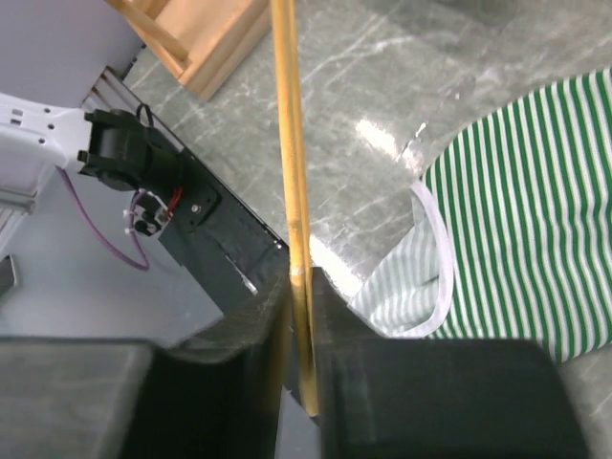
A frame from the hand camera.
Q1. What's the camera depth reading for the spot at pixel (230,40)?
A1. 51.9 centimetres

Q2. What margin of depth does the spot at pixel (249,115) have over the spot at pixel (469,253)?
A2. 18.5 centimetres

Q3. Relative to the spot at pixel (406,441), how far back does the spot at pixel (224,255) sit?
A3. 47.2 centimetres

Q4. Which is closer: the spot at pixel (338,250), the spot at pixel (166,182)?
A4. the spot at pixel (338,250)

Q5. So how far is the spot at pixel (230,40) from the spot at pixel (166,182)?
A5. 21.6 centimetres

